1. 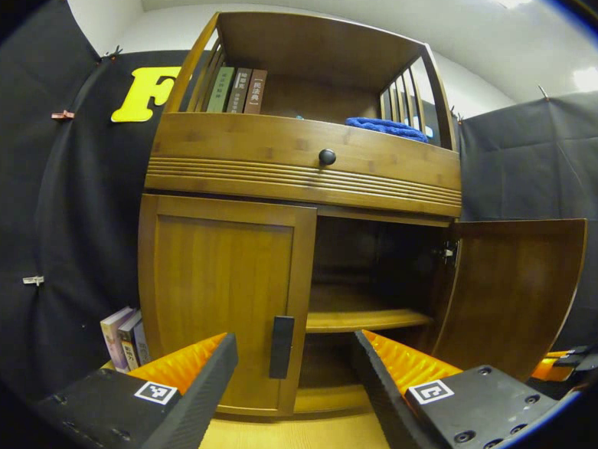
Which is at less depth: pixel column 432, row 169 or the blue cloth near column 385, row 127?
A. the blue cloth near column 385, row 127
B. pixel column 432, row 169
B.

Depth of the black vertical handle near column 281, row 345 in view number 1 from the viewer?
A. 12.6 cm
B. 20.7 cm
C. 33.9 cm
C.

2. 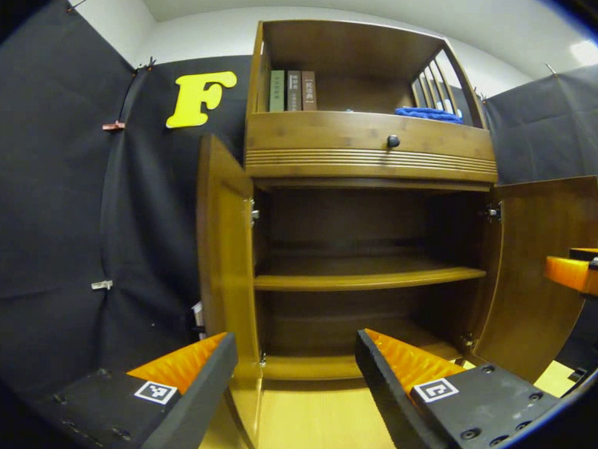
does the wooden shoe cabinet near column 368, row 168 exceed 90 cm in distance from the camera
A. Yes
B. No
B.

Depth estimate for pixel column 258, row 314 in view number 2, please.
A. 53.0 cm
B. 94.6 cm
A.

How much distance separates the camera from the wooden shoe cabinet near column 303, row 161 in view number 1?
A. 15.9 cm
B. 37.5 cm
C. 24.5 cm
B.

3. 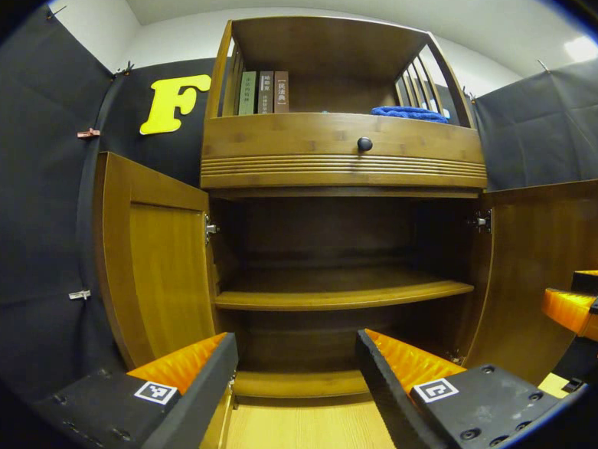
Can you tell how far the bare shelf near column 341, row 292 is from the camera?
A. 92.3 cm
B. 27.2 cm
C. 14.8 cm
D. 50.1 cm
D.

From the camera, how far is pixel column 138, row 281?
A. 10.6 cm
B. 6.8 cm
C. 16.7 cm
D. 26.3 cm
C.

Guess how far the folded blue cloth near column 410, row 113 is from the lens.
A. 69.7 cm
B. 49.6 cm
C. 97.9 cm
B.

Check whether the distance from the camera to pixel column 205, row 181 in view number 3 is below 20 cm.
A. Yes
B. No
B.

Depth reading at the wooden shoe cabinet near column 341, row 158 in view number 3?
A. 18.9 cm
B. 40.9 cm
B.

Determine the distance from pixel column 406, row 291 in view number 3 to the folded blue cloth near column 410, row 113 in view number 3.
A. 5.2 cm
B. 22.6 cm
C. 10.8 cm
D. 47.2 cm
D.

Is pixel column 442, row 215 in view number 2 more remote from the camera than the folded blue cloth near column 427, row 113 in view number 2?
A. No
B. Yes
B.

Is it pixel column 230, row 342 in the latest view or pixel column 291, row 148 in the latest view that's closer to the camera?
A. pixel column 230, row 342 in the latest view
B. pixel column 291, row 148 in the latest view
A.

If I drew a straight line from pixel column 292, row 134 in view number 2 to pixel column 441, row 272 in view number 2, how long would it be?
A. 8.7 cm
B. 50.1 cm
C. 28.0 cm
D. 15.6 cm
B.

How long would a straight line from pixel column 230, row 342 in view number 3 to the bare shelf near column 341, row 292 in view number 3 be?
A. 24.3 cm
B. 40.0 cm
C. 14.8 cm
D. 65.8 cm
B.

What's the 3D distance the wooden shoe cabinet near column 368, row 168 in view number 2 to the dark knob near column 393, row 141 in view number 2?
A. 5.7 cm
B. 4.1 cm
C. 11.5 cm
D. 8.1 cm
D.

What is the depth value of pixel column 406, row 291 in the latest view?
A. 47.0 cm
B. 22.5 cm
A.

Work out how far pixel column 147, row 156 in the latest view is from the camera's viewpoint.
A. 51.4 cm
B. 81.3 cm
B.

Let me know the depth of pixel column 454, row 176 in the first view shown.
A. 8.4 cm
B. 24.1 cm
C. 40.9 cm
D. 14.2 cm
C.

